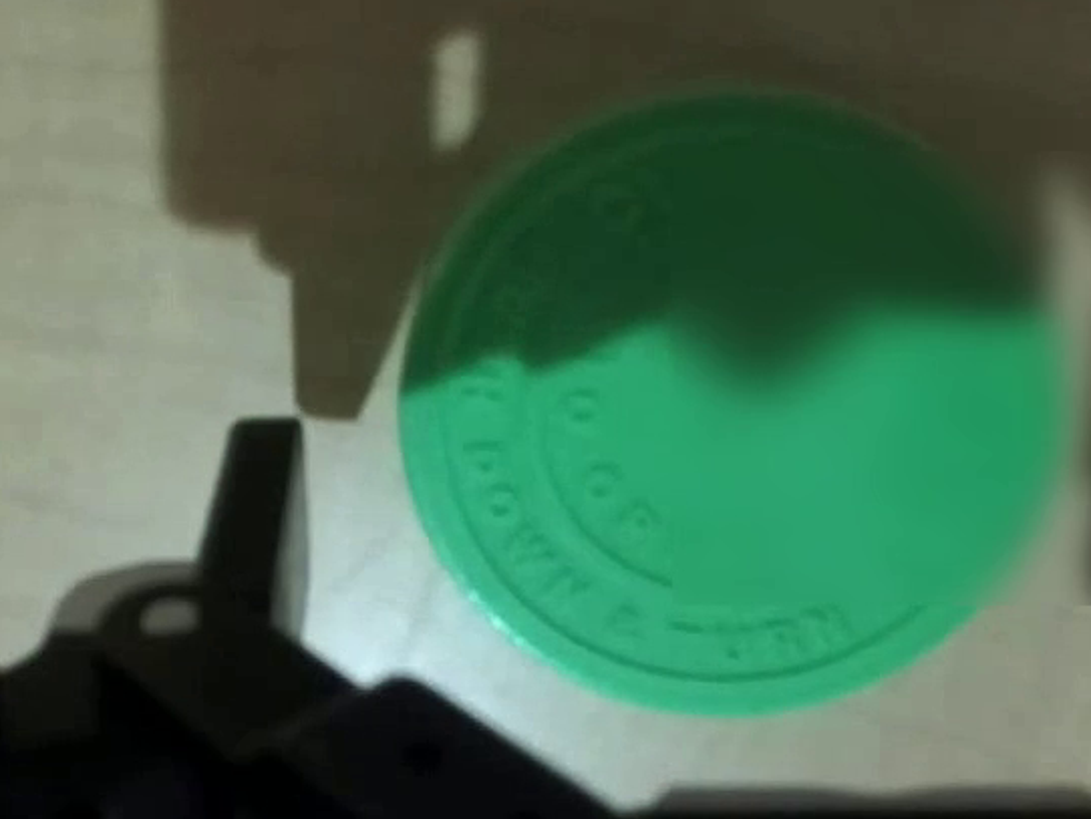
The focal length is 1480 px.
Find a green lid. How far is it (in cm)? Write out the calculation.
Location: (737, 361)
Endpoints: (506, 628), (956, 179)
Size in pixels = sqrt((956 - 506)^2 + (628 - 179)^2) = 636 px
Real size: about 6.9 cm
Distance = focal length * real size / size in pixels = 1480 * 6.9 / 636 = 16.1 cm
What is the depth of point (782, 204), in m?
0.153
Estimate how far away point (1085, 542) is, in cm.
17.7
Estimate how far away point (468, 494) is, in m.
0.163
